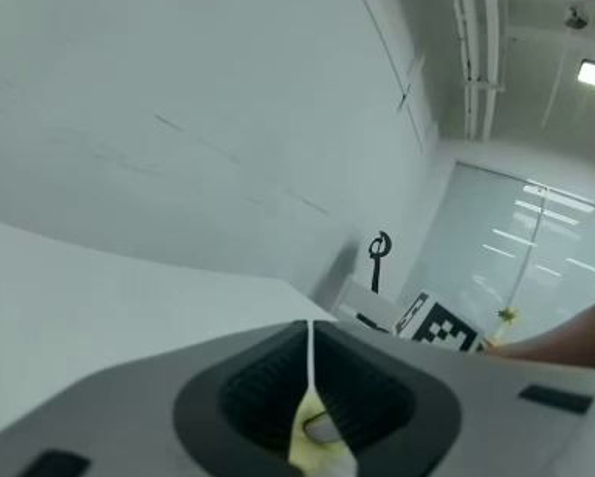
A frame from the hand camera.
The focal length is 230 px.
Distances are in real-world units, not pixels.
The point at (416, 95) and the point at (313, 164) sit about 4.1 feet from each other.
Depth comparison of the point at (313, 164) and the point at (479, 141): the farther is the point at (479, 141).
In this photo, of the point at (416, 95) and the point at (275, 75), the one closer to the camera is the point at (275, 75).
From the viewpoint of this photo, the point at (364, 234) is 5.6 feet away.
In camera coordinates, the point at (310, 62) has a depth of 2.6 feet.
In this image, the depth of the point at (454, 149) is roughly 7.1 feet.
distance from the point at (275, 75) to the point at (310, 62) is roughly 0.6 feet
